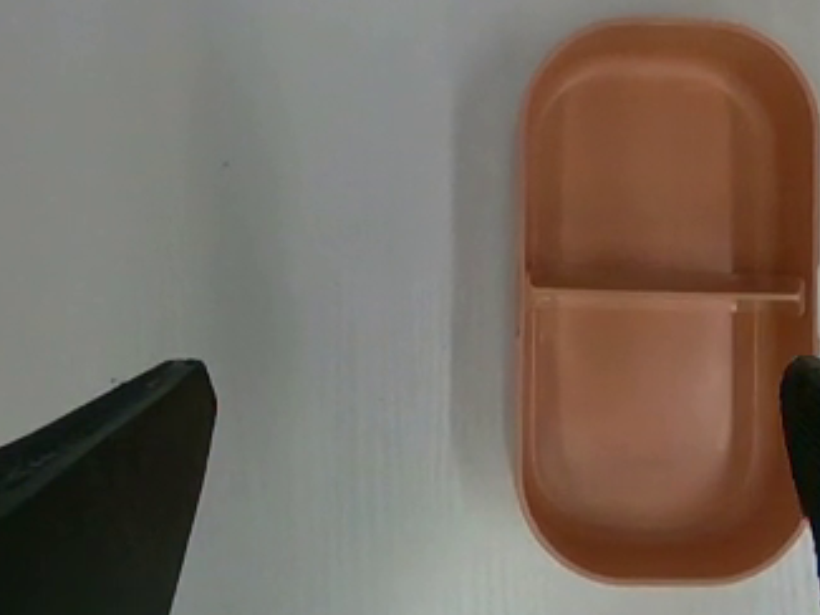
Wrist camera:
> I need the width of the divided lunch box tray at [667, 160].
101 mm
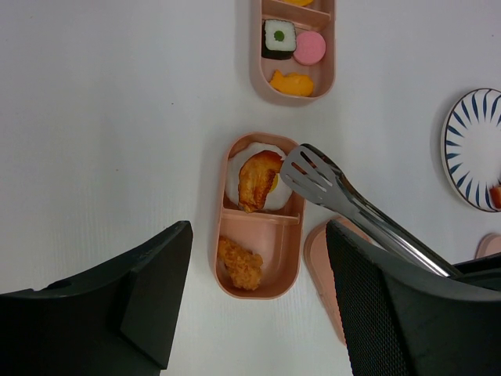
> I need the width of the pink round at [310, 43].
37 mm
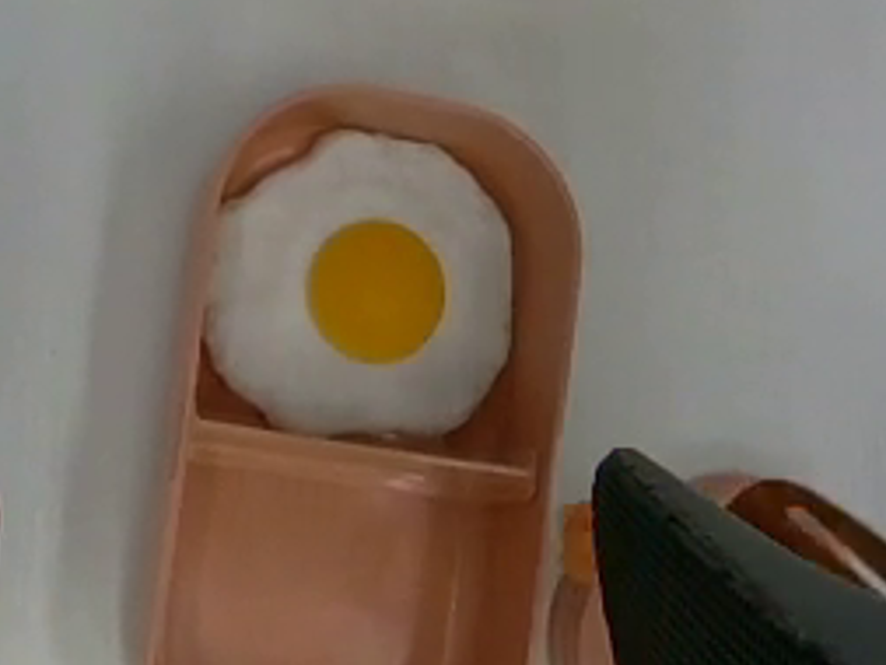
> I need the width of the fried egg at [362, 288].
83 mm
